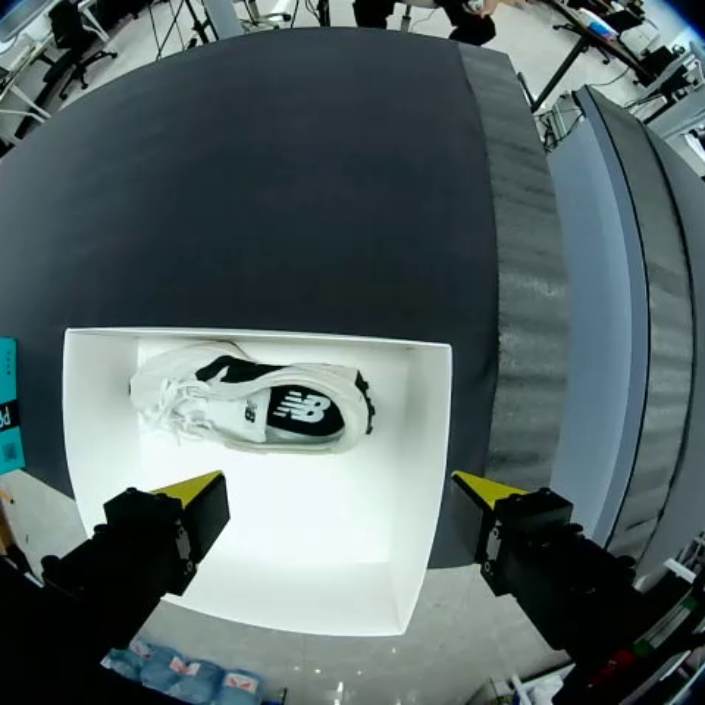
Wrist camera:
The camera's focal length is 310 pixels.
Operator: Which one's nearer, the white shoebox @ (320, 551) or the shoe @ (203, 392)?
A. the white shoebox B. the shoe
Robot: B. the shoe
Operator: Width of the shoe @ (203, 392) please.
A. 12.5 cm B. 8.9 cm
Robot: B. 8.9 cm
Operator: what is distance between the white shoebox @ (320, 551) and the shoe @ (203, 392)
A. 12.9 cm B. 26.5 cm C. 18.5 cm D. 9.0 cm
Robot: B. 26.5 cm
